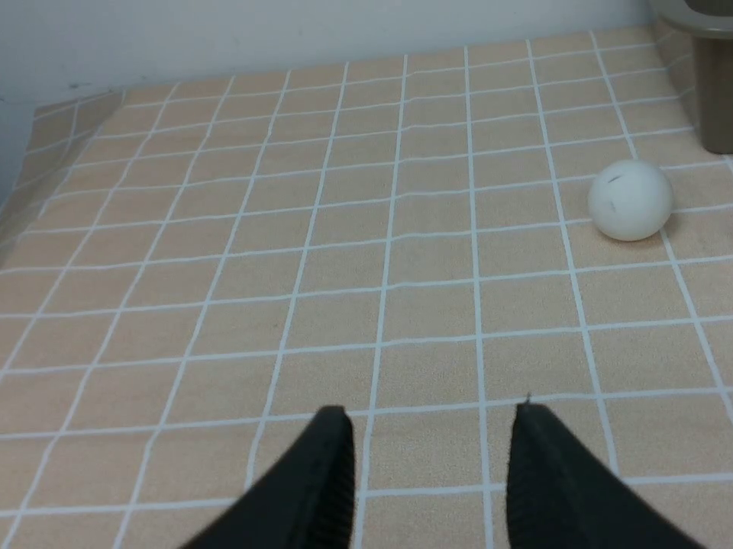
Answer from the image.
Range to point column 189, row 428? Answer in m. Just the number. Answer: 0.305
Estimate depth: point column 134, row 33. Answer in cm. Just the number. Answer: 57.9
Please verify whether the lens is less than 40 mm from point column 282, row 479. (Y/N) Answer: N
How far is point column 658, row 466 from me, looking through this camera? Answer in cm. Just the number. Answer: 24.7
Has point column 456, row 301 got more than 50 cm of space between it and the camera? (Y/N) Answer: N
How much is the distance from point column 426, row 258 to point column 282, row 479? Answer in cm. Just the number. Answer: 27.5
